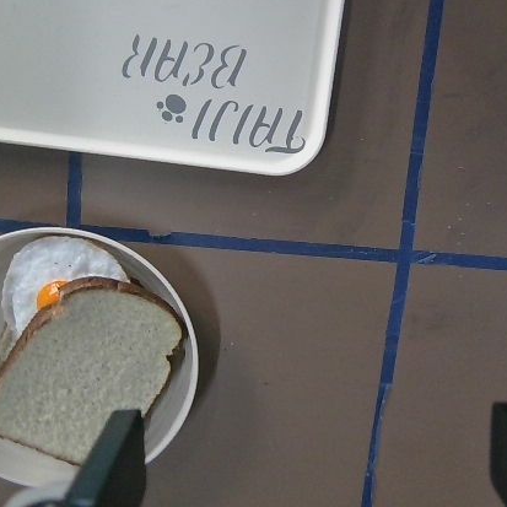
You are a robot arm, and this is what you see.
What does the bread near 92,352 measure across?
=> My estimate is 10.4 centimeters.
